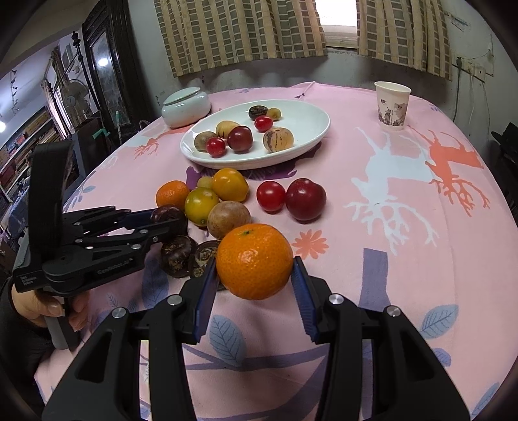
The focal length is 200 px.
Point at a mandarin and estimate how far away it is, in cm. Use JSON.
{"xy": [254, 257], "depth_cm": 9.9}
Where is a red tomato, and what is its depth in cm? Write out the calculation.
Position in the image: (270, 195)
Edge pixels: (268, 211), (272, 181)
Size in pixels = √((272 − 268)² + (211 − 181)²) = 30 px
True size ≈ 3.2 cm
Depth = focal length × true size / size in pixels = 200 × 3.2 / 30 = 21.3 cm
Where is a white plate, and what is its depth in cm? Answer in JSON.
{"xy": [308, 121], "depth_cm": 32.6}
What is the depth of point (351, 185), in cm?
21.5
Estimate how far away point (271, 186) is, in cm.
20.2
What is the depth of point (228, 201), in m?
0.187
